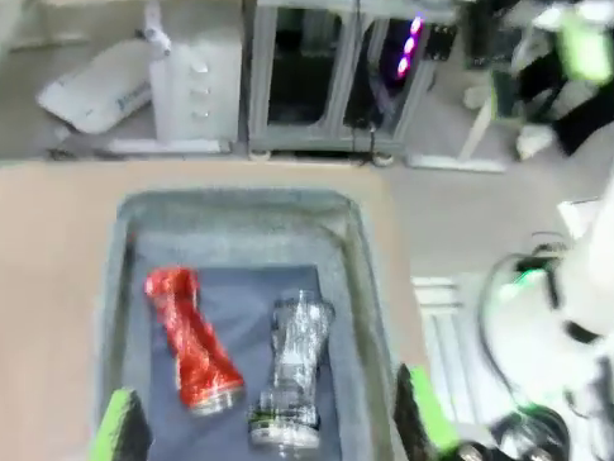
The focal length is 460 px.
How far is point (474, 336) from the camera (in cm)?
57.7
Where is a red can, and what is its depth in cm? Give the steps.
Pixel: (191, 340)
Endpoints: (171, 267), (218, 410)
Span in pixels = sqrt((218 - 171)^2 + (410 - 267)^2) = 151 px
True span ≈ 12.6 cm
Distance from the camera = focal length * true span / span in pixels = 460 * 12.6 / 151 = 38.4 cm
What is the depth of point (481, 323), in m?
0.576
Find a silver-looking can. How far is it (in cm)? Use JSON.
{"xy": [296, 365], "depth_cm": 36.9}
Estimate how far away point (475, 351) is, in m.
0.567
